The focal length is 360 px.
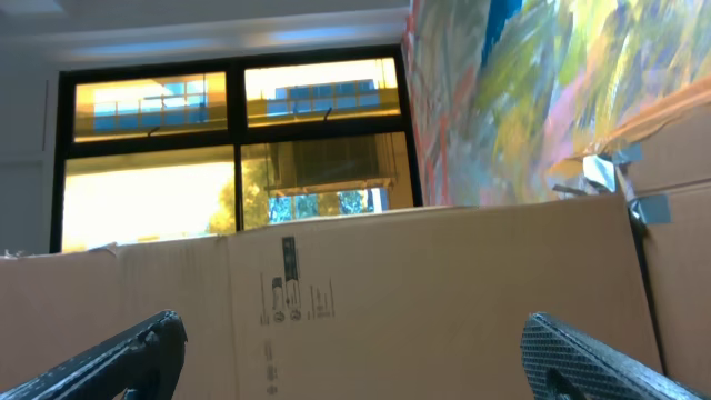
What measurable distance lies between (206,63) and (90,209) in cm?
123.6

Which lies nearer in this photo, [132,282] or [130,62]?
[132,282]

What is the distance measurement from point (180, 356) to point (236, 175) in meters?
2.447

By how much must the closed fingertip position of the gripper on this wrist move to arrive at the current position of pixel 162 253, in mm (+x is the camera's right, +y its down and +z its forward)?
(-218, 29, 317)

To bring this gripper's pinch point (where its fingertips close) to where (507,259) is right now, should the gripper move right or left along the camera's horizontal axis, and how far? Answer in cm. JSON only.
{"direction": "right", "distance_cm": 17.6}

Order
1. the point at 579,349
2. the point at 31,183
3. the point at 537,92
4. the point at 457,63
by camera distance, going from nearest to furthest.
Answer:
the point at 579,349 → the point at 537,92 → the point at 457,63 → the point at 31,183

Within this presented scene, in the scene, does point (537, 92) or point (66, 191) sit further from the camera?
point (66, 191)

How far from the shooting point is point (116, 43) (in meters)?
2.306

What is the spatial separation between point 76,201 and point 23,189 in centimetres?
26.0

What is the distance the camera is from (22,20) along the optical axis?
6.941 ft

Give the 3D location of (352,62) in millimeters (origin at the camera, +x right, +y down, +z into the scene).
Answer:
(3, -972, 2581)

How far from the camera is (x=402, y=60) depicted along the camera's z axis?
8.095ft

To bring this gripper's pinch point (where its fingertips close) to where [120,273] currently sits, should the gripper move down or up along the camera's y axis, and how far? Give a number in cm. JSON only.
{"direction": "down", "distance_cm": 5.2}

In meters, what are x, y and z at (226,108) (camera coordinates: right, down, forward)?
(-0.871, -0.622, 2.481)

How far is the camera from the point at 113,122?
2418 mm

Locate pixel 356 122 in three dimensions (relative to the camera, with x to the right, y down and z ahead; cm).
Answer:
(2.6, -52.7, 251.8)

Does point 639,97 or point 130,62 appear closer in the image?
point 639,97

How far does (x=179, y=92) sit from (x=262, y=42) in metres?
0.672

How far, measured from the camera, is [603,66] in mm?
672

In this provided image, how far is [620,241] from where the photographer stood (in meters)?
0.428

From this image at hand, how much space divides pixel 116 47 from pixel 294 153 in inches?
53.11

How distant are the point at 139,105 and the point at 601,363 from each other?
2.894 metres

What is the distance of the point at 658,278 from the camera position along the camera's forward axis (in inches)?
17.80

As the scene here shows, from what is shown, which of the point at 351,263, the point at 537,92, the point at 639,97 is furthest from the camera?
the point at 537,92

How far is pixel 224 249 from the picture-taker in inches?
16.06

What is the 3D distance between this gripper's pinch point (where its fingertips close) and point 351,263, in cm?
31.0

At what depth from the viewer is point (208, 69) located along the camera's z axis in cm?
252.4
